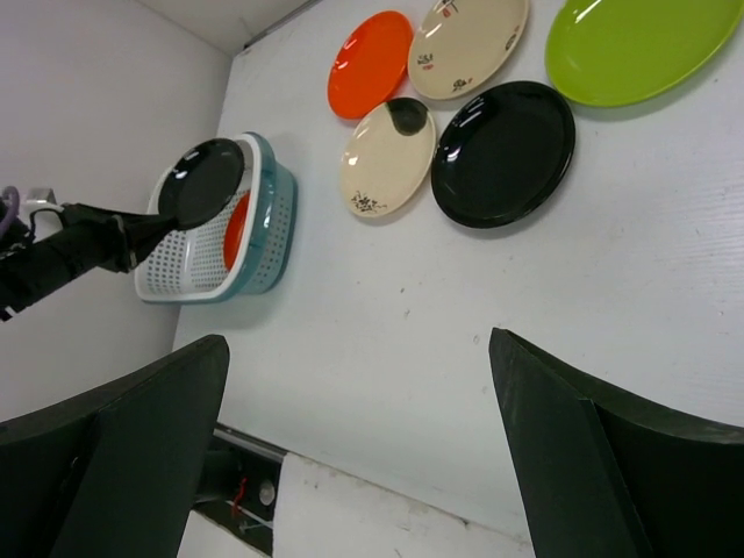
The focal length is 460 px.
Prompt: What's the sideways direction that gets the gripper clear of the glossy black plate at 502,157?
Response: left

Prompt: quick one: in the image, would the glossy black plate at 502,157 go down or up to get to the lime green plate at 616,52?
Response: up

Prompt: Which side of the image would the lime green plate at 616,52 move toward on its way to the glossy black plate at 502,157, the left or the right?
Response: left

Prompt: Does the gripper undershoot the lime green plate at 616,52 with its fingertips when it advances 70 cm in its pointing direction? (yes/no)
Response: no

